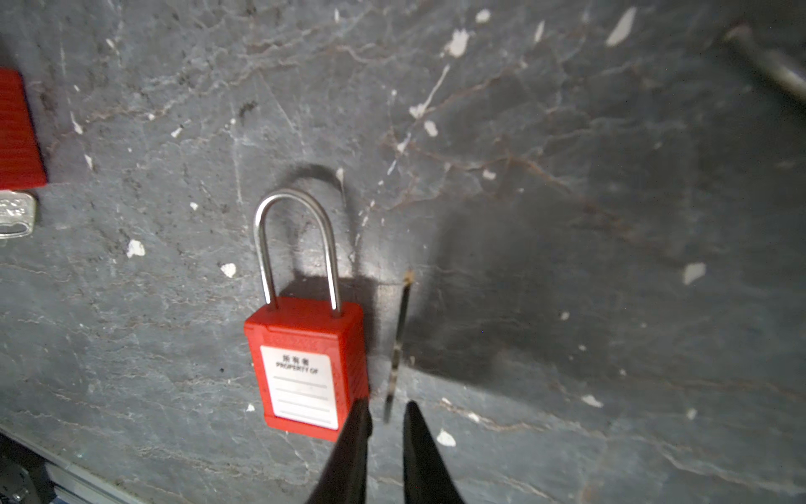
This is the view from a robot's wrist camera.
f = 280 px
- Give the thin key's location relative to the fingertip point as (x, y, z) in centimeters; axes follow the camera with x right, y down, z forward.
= (0.6, -1.6, 1.5)
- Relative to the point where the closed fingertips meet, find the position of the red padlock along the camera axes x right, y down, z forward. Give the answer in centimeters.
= (-2.5, -1.5, 0.2)
